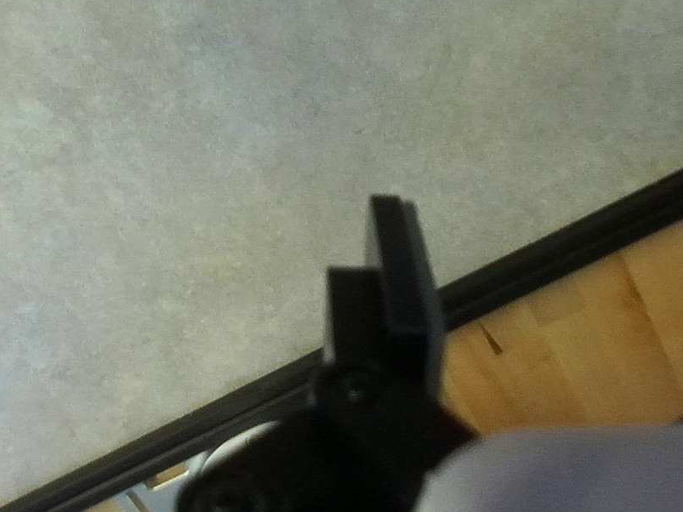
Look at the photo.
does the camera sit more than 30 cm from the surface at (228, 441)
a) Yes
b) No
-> a
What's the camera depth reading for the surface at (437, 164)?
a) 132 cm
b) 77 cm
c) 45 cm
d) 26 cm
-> c
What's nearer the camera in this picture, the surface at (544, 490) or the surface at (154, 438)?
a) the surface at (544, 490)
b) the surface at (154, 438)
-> a
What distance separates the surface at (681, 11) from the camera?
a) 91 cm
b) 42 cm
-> b
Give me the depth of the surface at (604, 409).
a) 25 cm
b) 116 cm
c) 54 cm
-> c
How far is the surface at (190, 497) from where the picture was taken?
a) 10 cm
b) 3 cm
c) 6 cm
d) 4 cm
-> a
